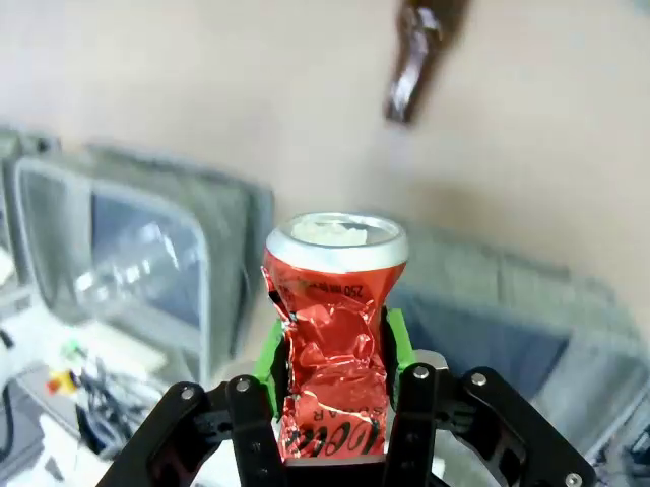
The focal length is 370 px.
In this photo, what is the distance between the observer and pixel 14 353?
0.530 m

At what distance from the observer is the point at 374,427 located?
11.7 cm

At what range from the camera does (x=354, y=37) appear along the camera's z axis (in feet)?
0.841

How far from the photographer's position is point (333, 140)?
0.287 metres

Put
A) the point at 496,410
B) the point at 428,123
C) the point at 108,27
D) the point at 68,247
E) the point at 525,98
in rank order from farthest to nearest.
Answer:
the point at 68,247, the point at 108,27, the point at 428,123, the point at 525,98, the point at 496,410

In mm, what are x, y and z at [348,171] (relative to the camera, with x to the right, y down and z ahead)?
(25, -66, 290)

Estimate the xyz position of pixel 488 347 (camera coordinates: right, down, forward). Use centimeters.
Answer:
(15.0, 8.2, 29.6)

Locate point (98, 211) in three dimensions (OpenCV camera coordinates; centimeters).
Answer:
(-27.0, -5.3, 39.9)

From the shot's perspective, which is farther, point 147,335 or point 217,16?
point 147,335

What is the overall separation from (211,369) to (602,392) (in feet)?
1.151

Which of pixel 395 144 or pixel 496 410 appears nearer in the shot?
pixel 496 410

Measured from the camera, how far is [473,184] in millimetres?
249

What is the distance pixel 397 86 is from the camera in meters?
0.253

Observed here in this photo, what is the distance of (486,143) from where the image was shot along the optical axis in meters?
0.235

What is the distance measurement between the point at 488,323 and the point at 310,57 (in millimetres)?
267

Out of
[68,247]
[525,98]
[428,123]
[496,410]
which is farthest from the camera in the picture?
[68,247]

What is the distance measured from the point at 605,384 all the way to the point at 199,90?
0.454 metres

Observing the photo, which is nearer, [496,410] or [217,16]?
[496,410]

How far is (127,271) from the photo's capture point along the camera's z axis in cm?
40.0

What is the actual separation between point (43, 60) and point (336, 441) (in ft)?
2.022

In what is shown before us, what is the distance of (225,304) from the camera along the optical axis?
311 mm

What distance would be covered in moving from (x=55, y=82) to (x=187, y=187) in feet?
1.104

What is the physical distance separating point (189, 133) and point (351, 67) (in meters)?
0.172
